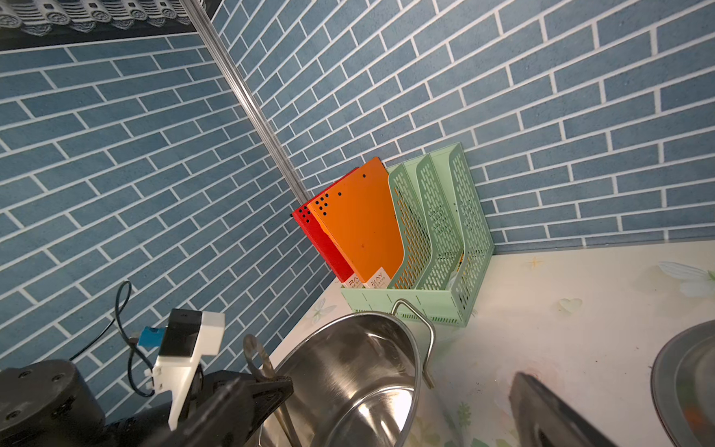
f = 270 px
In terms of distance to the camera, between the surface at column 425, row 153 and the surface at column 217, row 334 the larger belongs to the surface at column 425, row 153.
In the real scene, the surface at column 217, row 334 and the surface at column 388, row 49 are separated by 59.8cm, point to point.
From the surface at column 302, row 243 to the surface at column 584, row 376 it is 84.3cm.
